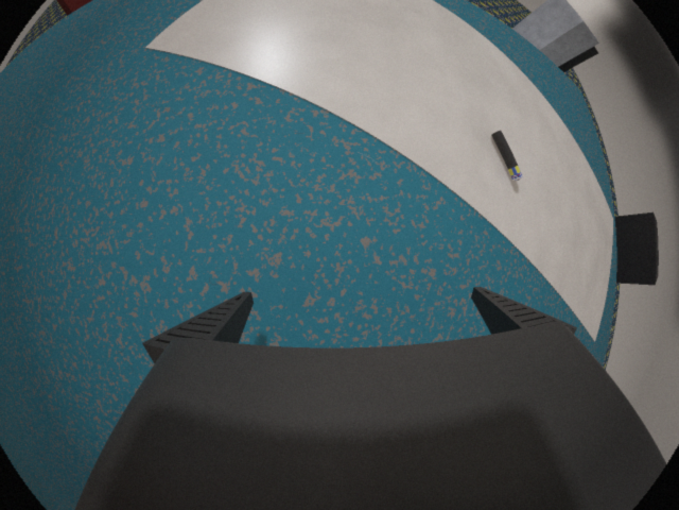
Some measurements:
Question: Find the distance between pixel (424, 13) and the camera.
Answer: About 15.4cm from the camera.

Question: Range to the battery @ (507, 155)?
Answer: Close to 15.5cm.

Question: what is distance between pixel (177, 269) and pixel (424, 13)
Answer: Just about 32.5cm.

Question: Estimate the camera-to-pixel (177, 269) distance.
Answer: Depth: 11.2cm.

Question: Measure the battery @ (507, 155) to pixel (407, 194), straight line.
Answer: Roughly 10.8cm in a straight line.

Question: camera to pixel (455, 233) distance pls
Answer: Approximately 15.0cm.

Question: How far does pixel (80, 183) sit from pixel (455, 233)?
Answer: roughly 26.7cm

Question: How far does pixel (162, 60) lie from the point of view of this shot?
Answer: I'd say 10.4cm.

